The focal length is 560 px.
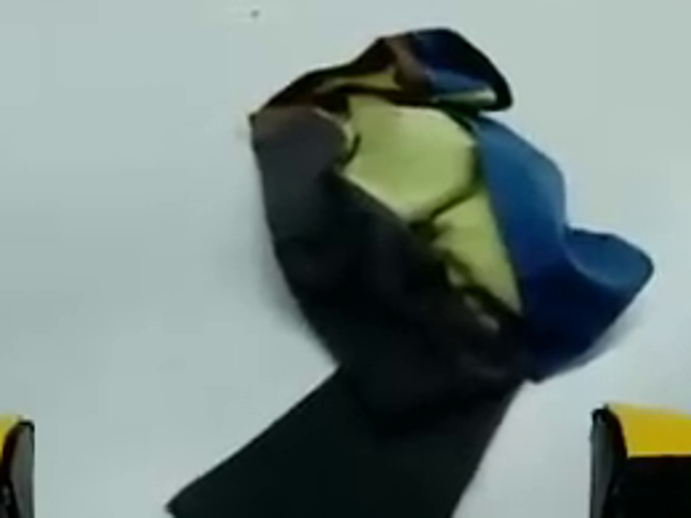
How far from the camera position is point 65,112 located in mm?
394

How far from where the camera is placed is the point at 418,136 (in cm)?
33.0

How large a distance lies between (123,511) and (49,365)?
0.286 feet

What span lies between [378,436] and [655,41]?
2.055 ft

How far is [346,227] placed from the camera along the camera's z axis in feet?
0.95

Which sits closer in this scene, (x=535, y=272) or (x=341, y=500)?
(x=341, y=500)

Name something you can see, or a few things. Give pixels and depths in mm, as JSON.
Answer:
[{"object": "garment", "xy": [415, 264], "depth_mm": 283}, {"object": "table", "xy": [51, 118], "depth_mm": 388}]

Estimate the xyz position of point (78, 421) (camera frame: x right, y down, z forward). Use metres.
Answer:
(-0.122, 0.080, 0.236)

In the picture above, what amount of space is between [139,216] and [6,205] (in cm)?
9.5

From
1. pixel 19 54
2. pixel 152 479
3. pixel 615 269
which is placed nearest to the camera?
pixel 152 479

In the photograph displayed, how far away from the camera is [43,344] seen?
26.0cm

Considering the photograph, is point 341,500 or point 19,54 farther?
point 19,54

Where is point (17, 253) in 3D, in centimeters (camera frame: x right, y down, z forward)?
(-19.4, 0.3, 29.6)

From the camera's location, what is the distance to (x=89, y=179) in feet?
1.13

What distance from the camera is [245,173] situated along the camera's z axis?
364 mm

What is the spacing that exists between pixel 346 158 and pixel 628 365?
0.682 feet

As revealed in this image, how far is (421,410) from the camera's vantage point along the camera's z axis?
0.26 meters

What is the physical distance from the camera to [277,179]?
1.089ft
